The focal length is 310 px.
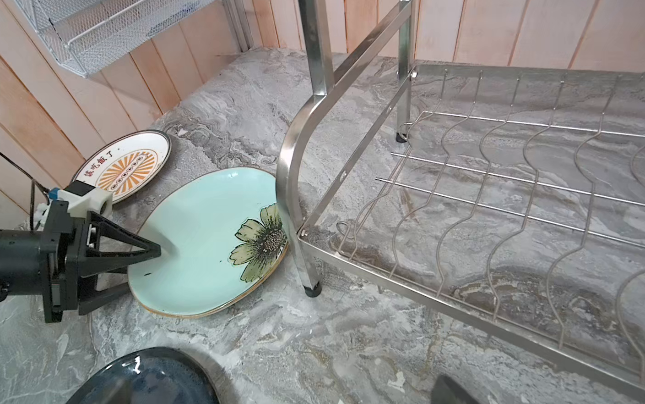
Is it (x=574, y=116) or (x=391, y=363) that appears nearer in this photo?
(x=391, y=363)

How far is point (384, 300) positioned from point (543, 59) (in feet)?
1.357

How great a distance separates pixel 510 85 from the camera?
0.455 metres

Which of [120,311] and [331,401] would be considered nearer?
[331,401]

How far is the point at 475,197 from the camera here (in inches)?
13.42

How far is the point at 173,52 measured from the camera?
0.644 metres

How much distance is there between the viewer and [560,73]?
0.445m

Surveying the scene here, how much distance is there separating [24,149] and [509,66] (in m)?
0.782

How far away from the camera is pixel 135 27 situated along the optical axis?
18.46 inches

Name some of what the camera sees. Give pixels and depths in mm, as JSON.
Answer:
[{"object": "pale green flowered plate", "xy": [204, 243], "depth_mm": 347}]

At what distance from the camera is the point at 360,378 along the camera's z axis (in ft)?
0.784

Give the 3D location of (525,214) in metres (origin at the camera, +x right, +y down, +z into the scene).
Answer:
(0.185, 0.012, 0.316)

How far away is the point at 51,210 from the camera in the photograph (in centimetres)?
24.9

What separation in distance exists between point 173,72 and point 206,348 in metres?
0.602

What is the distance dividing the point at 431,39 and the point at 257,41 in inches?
16.30

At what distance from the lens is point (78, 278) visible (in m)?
0.250

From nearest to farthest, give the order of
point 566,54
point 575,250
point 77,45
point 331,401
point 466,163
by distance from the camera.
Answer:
point 331,401 < point 575,250 < point 466,163 < point 77,45 < point 566,54

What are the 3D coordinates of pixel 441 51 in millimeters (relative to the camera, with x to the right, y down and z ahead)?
(187, -230, 550)
